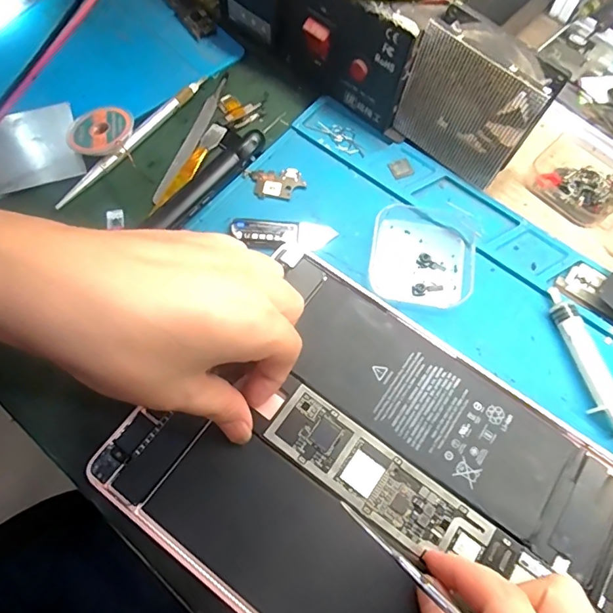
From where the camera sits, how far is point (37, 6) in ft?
1.183

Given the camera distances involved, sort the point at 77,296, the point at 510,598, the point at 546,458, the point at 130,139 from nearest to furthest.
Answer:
the point at 77,296, the point at 510,598, the point at 546,458, the point at 130,139

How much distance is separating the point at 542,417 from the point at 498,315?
0.209 ft

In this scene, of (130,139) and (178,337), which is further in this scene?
(130,139)

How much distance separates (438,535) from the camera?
23.5 cm

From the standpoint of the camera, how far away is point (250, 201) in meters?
0.311

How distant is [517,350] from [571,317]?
36mm

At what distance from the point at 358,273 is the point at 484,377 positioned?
9.6 cm

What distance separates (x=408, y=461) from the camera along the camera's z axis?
0.249 m

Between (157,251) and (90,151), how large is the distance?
16.2 cm

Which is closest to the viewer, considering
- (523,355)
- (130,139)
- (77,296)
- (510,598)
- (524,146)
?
(77,296)

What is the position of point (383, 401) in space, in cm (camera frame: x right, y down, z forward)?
(4.3, 5.3, 26.1)

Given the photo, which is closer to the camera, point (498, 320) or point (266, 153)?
point (498, 320)

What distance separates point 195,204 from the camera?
0.296 metres

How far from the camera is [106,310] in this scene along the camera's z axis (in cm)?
16.4

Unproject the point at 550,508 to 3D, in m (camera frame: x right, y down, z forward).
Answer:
(0.127, 0.105, 0.244)

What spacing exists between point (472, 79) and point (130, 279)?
0.721 ft

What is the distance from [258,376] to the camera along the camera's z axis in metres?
0.248

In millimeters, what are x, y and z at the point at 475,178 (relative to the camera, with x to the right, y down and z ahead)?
(115, -87, 318)

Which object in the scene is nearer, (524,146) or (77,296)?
(77,296)

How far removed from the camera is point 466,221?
30.9 centimetres

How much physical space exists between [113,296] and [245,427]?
10.6 cm

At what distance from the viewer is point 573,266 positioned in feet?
0.983
